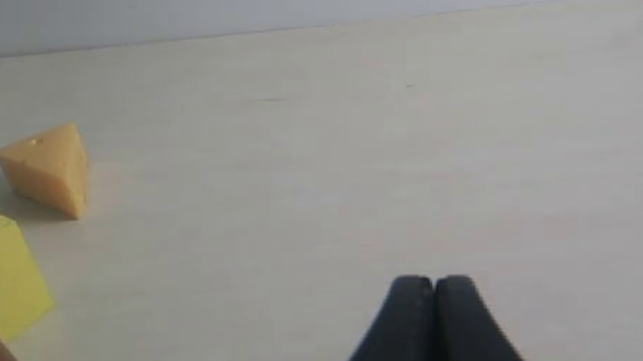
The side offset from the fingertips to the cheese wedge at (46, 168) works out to twenty-two centimetres left.
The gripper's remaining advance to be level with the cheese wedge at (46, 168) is twenty-eight centimetres.
